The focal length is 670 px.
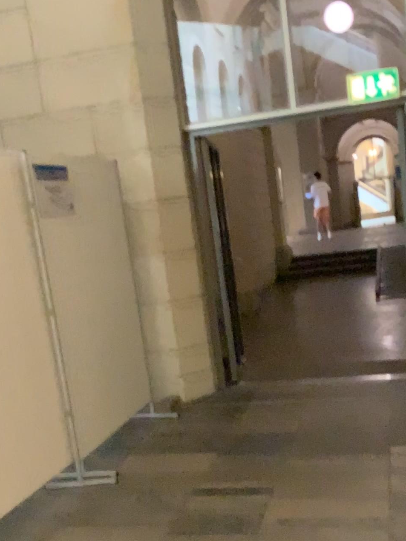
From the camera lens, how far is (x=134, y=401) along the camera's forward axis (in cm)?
486

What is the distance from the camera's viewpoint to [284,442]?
4141 mm

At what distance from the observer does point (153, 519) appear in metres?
3.31

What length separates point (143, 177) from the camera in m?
5.09

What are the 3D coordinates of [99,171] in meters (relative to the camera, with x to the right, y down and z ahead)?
(-0.71, -0.68, 4.71)

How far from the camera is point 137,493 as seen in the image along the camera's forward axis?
3.65 m

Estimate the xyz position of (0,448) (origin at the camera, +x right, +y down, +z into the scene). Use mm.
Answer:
(-1006, 887, 3322)

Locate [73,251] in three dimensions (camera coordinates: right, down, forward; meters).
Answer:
(-0.79, -0.12, 4.19)

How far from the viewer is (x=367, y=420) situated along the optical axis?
434cm

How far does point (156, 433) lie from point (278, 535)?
5.81ft

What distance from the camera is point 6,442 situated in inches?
133

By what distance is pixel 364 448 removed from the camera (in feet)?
12.7

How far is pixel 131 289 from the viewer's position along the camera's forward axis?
500cm
